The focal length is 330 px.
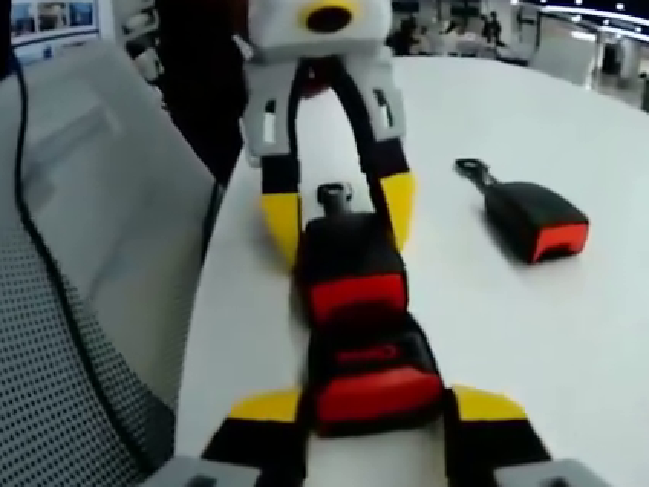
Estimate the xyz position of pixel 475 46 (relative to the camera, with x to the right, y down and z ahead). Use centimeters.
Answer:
(243.7, -338.6, 431.2)

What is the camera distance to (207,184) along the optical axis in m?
0.295

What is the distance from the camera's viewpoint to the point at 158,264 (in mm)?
200

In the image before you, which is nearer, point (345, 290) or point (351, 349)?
point (351, 349)

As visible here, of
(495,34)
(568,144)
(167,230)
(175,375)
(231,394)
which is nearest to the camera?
(231,394)

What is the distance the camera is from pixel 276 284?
19.0 cm

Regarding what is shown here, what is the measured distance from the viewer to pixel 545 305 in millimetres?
145

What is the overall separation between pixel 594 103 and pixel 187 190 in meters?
1.000

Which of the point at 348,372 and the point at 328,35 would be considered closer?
the point at 348,372

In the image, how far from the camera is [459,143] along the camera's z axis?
34.4cm

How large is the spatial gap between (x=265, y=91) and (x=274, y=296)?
0.390 ft

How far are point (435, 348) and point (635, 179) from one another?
36.9 centimetres

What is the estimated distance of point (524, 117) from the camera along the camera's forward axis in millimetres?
441

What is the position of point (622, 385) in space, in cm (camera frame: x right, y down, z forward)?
(14.1, 6.9, 9.4)

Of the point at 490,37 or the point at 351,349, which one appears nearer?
the point at 351,349

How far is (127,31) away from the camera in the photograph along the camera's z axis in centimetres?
152.3

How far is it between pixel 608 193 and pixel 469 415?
0.303m

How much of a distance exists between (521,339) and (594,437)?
0.211ft

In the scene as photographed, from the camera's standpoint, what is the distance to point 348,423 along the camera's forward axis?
0.337 feet

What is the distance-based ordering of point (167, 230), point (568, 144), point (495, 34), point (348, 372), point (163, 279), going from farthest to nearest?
point (495, 34) → point (568, 144) → point (167, 230) → point (163, 279) → point (348, 372)

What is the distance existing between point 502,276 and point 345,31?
0.532 feet

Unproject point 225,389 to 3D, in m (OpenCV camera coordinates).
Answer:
(-0.048, 0.067, 0.136)

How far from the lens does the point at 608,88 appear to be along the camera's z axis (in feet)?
10.900
